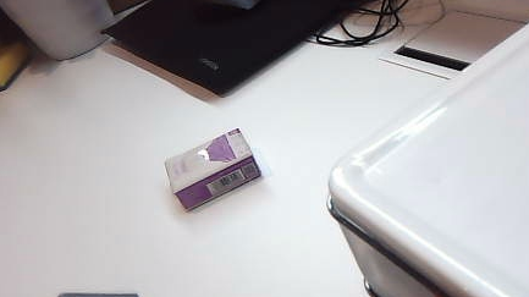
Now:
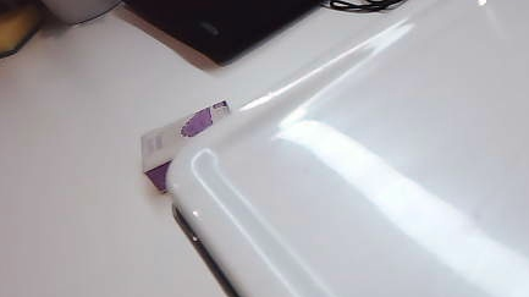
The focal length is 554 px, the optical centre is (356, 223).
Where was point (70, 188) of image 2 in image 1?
[95, 211]
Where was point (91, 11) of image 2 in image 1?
[80, 48]
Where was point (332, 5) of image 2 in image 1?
[319, 40]
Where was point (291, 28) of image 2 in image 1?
[283, 62]
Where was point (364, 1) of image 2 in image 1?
[348, 37]
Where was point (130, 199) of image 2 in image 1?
[157, 218]
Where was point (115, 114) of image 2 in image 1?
[125, 143]
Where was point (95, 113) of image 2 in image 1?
[105, 142]
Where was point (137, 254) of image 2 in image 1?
[175, 264]
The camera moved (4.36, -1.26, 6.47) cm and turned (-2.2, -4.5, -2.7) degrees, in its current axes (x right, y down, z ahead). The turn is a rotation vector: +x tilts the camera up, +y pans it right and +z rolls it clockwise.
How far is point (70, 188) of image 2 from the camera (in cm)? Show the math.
Match in image 1: (95, 211)
Lens distortion: small
Corrected for the turn = (95, 211) rotated by (2.2, 4.5, 2.7) degrees = (147, 180)
Shift in x = 147 − 70 = 77 px
Pixels from centre = 147 − 356 = -209 px
Depth = (focal length × move right − pixels from centre × move ahead) ÷ shift = (554 × 4.36 − (-209) × 6.47) ÷ 77 = (2415.44 − (-1352.23)) ÷ 77 = 3767.67 ÷ 77 = 48.9 cm
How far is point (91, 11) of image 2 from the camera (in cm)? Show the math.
Match in image 1: (80, 48)
Lens distortion: small
Corrected for the turn = (80, 48) rotated by (2.2, 4.5, 2.7) degrees = (138, 19)
Shift in x = 138 − 91 = 47 px
Pixels from centre = 138 − 356 = -218 px
Depth = (focal length × move right − pixels from centre × move ahead) ÷ shift = (554 × 4.36 − (-218) × 6.47) ÷ 47 = (2415.44 − (-1410.46)) ÷ 47 = 3825.9 ÷ 47 = 81.4 cm
